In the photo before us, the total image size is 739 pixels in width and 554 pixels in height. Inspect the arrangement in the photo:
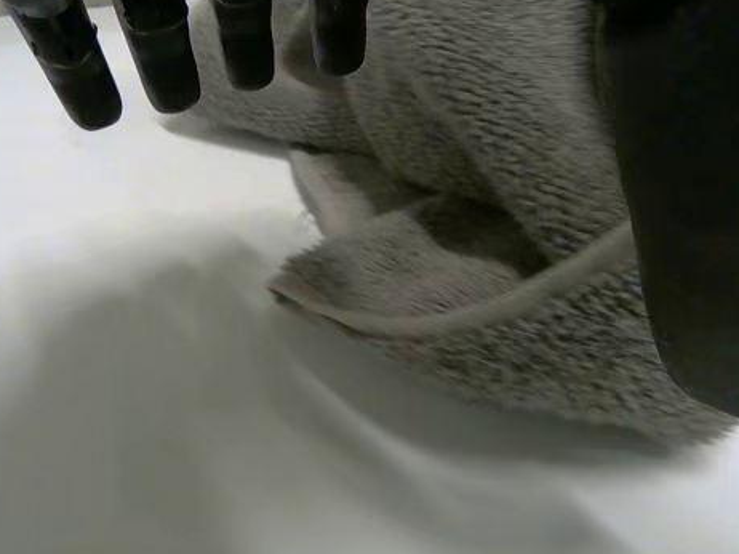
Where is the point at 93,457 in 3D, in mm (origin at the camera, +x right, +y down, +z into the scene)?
(-104, 68, 232)

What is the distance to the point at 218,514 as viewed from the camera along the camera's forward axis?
0.731ft

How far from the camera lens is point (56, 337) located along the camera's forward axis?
0.27 meters

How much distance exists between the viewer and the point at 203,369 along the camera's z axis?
0.27 metres

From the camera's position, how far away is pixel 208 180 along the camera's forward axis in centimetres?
38.9

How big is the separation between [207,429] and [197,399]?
0.02 meters

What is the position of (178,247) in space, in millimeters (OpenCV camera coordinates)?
(-102, -16, 335)

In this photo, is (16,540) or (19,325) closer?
(16,540)

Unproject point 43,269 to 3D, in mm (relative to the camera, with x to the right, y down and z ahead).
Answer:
(-160, -4, 305)

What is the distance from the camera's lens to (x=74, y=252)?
1.042ft

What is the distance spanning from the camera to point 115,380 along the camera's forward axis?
0.858 feet

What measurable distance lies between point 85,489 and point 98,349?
6.9 cm

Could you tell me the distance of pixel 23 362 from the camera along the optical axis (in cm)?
26.0

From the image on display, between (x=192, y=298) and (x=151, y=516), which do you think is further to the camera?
(x=192, y=298)

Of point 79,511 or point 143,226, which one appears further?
point 143,226

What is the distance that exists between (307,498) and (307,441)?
0.03 m

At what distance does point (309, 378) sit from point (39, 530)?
11.8 centimetres

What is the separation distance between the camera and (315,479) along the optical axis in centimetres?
24.0

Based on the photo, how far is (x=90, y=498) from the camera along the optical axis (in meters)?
0.22

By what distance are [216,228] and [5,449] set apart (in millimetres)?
162
